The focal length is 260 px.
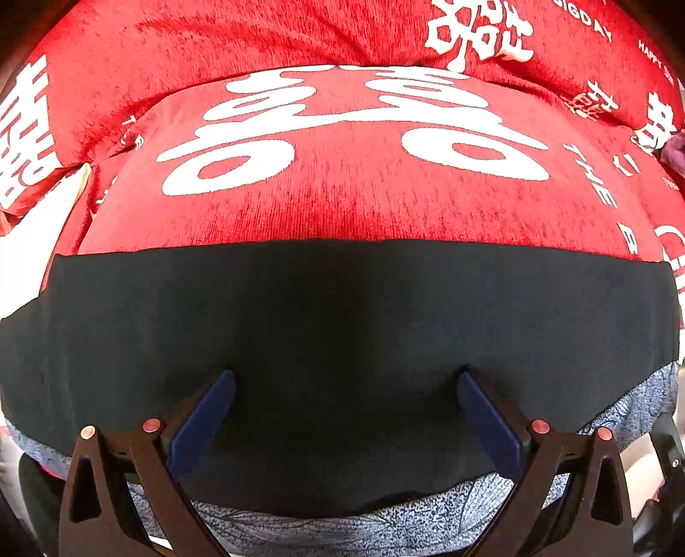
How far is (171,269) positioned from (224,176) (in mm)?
83

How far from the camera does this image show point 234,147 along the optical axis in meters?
0.189

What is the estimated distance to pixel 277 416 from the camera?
10.5cm

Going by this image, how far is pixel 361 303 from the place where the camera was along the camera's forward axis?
0.116 metres

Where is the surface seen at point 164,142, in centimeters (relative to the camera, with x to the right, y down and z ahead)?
(-21.0, -17.4, 22.4)

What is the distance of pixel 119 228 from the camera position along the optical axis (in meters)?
0.166

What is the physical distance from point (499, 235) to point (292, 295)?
4.77 inches

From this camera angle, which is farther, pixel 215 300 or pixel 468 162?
pixel 468 162

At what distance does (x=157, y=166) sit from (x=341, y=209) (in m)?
0.212

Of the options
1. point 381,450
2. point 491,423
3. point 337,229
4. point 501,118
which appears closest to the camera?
point 491,423

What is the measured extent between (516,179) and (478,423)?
16.9cm

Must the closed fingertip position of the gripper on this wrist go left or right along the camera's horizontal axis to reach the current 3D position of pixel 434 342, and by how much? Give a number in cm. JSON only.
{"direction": "right", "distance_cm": 4.1}

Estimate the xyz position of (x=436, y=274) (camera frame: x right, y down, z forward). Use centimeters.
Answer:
(4.3, -0.8, 11.8)

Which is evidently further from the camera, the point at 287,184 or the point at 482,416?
the point at 287,184

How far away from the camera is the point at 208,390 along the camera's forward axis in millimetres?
86

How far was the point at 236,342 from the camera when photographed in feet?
0.376

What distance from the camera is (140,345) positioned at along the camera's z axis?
0.120 metres

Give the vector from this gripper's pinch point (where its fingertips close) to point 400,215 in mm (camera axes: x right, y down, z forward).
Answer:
(33, -77, 14)

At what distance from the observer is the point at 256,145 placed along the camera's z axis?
185mm

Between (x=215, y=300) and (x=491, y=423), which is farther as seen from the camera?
(x=215, y=300)

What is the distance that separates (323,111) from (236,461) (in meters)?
0.266

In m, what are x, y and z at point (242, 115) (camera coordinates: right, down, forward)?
(-0.103, -0.181, 0.217)

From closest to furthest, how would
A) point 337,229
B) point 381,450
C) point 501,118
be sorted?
point 381,450 → point 337,229 → point 501,118

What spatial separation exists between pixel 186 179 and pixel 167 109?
0.688 feet

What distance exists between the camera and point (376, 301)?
0.380 ft

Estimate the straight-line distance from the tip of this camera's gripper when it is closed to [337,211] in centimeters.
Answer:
8.2

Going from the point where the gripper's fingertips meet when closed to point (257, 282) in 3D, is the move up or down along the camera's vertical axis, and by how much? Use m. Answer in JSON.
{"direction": "up", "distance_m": 0.039}
